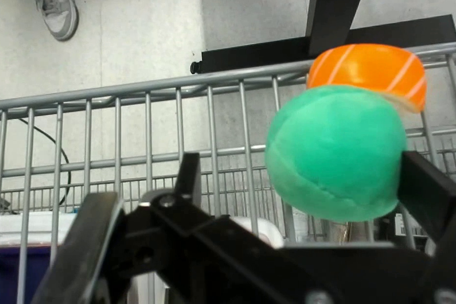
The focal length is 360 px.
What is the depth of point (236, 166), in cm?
93.6
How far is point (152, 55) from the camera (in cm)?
106.2
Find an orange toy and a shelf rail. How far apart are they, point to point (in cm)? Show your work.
Orange toy: pixel (369, 71), depth ≈ 17.5 cm
Shelf rail: pixel (128, 93), depth ≈ 22.1 cm
Gap in the image plane ≈ 13.1 cm
Depth gap = 22.1 − 17.5 = 4.6 cm
Total distance = √(gap in the image plane² + depth gap²) = √(13.1² + 4.6²) = 13.9 cm
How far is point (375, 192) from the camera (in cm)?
15.0
